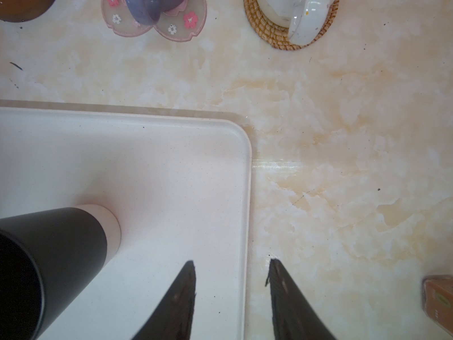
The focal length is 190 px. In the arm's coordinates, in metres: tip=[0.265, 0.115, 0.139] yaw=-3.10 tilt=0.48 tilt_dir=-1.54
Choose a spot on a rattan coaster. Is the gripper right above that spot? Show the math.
Rattan coaster: pixel (273, 33)
Spot straight below the gripper: (230, 213)
Offset right in the picture ≈ 0.048 m
Offset up in the picture ≈ 0.190 m
Picture right, in the arm's axes = (cos(yaw), sin(yaw)) = (cos(-3.10), sin(-3.10)) = (-0.999, -0.042)
Picture up, in the arm's axes = (-sin(yaw), cos(yaw)) = (0.042, -0.999)
Move = offset right × picture right + offset up × picture up = 0.048 × (-0.999, -0.042) + 0.190 × (0.042, -0.999) = (-0.040, -0.192) m
New position = tip + move = (0.265, 0.115) + (-0.040, -0.192) = (0.225, -0.077) m
Length of the move = √((-0.040)² + (-0.192)²) = 0.196 m
Lined up (within 0.02 m)? 0.196 ≥ 0.02, so no
